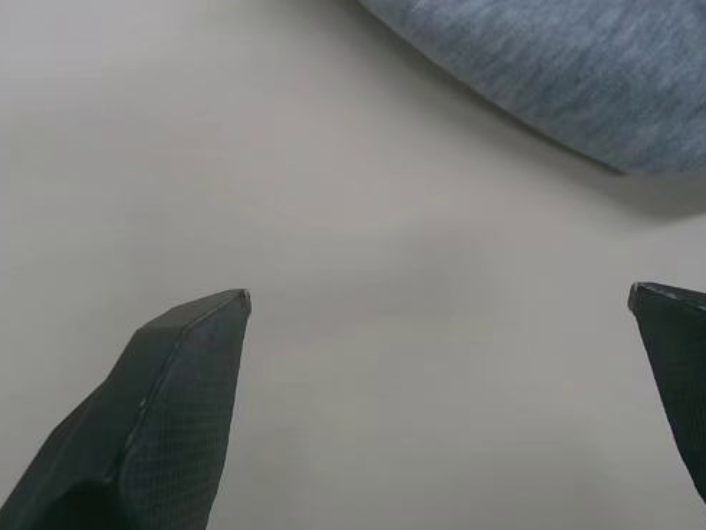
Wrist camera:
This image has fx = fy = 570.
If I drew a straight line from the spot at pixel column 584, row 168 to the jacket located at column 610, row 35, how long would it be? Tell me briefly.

It comes to 0.039 m.

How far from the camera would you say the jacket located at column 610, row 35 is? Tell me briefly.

I'd say 0.140 m.

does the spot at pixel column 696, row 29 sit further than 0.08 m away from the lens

Yes

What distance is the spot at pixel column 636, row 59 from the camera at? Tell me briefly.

I'd estimate 0.138 m.

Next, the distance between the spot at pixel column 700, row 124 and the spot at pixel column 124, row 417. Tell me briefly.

They're about 0.151 m apart.

